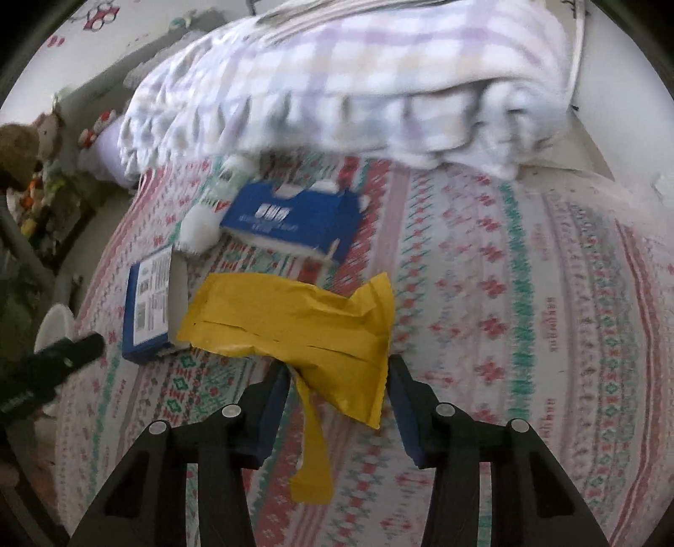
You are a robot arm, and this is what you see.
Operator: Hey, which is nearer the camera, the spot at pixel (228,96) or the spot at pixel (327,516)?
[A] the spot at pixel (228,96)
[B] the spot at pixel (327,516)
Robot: B
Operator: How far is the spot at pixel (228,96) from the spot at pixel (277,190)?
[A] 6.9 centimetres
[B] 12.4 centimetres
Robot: B
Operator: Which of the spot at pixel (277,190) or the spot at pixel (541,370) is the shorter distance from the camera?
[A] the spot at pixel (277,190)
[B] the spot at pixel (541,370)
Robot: B
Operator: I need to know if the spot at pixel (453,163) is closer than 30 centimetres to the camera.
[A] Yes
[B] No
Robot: A
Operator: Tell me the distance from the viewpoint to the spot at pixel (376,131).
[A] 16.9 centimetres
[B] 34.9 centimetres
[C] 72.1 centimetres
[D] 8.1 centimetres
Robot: A
